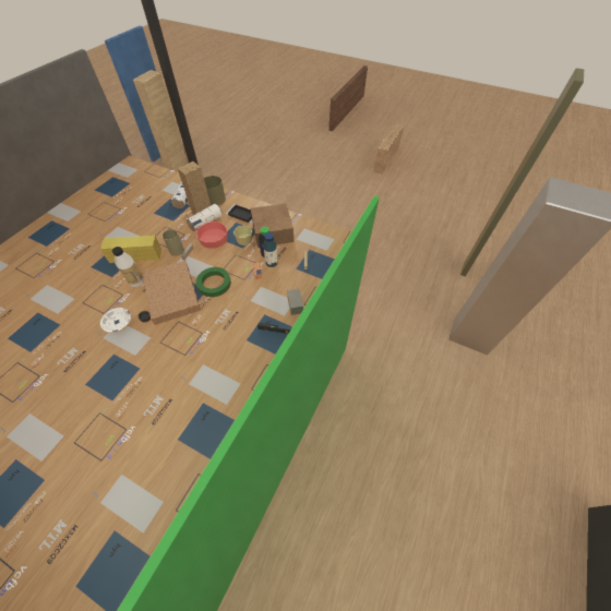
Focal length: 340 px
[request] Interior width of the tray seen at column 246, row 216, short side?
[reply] 5.4 cm
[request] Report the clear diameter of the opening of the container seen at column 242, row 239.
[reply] 6.3 cm
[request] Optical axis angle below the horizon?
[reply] 55°
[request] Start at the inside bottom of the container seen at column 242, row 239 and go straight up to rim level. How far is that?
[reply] 3.9 cm
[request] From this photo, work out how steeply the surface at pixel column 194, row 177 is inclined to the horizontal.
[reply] 89°
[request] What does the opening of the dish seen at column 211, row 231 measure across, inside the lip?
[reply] 10.8 cm
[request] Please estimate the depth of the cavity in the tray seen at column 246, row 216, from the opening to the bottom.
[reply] 1.4 cm
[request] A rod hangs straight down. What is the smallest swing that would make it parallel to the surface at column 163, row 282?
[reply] 90°
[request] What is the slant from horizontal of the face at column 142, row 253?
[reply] 90°
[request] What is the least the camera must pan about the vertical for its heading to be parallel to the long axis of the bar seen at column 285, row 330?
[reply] 81°
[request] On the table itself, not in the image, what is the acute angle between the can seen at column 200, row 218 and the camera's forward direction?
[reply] 46°
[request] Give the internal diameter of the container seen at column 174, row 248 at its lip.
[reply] 4.9 cm
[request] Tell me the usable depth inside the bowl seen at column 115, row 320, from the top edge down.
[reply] 2.7 cm
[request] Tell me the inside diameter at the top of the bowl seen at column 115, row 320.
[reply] 8.0 cm
